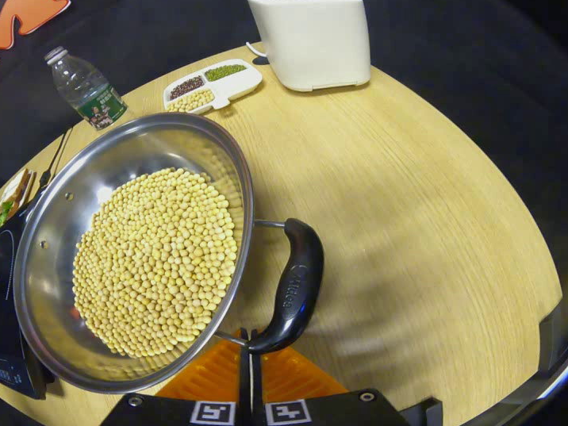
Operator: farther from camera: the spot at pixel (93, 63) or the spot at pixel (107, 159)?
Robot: The spot at pixel (93, 63)
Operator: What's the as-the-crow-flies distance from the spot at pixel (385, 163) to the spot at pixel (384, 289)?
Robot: ~0.125m
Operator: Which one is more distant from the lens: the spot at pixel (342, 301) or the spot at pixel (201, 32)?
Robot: The spot at pixel (201, 32)
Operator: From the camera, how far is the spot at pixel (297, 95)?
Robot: ~0.293m
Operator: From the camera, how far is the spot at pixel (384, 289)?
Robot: ~0.159m
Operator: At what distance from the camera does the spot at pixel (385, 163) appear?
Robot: ~0.215m
